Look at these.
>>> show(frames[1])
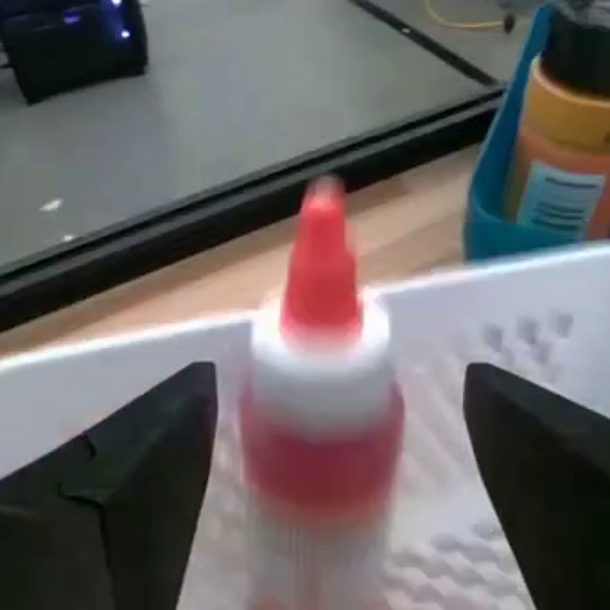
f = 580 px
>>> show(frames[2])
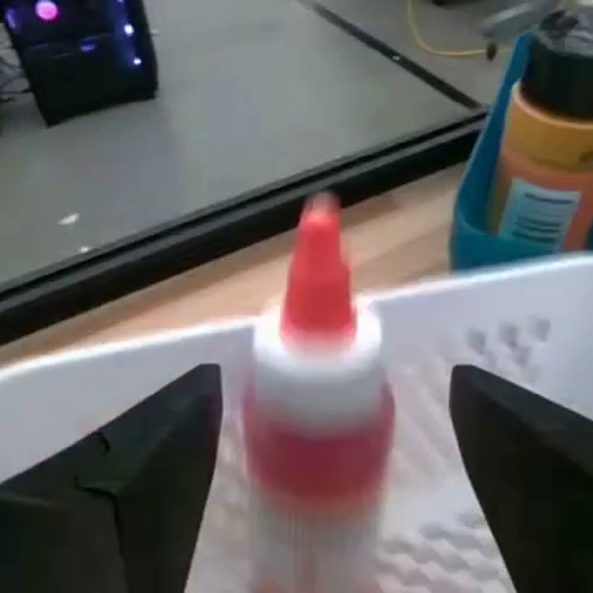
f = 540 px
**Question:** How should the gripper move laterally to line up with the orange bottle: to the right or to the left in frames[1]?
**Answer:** right

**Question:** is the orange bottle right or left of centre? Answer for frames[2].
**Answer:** right

